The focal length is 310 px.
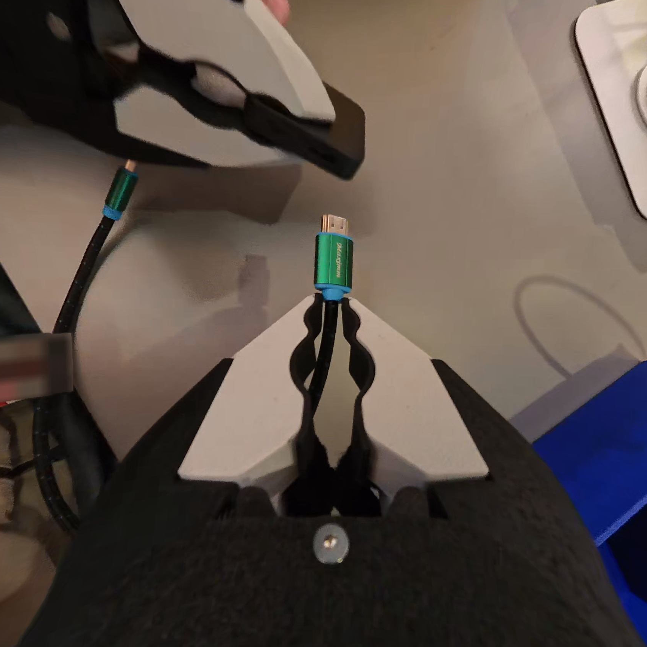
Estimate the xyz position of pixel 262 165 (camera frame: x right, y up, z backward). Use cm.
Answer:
(-4.6, 12.2, -24.4)

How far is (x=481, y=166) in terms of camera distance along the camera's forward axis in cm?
27.9

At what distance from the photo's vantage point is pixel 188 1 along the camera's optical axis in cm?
11.0

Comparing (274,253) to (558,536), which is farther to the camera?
(274,253)

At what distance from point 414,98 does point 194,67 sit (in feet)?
0.66

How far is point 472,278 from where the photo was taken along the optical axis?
0.892ft

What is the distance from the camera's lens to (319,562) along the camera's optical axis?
47 millimetres

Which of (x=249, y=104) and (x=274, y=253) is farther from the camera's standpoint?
(x=274, y=253)

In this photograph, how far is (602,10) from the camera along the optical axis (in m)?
0.31

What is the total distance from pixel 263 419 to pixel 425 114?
0.30m

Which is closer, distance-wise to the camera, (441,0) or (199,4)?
(199,4)

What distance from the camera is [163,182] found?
0.23m

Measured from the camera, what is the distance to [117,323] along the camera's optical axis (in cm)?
22.0

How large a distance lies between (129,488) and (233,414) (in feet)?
0.08

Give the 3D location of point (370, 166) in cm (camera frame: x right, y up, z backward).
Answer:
(4.1, 13.1, -26.0)

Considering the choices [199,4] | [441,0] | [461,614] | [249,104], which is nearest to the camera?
[461,614]

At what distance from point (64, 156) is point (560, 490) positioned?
0.31 m

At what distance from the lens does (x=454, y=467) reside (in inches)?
2.47

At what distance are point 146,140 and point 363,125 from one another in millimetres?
110

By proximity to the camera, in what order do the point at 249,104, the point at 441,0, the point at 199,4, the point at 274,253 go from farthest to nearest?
the point at 441,0
the point at 274,253
the point at 249,104
the point at 199,4

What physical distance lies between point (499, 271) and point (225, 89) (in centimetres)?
25.3

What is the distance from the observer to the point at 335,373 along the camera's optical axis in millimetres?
245

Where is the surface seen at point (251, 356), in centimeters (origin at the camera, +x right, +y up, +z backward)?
(-2.2, -1.1, -9.8)
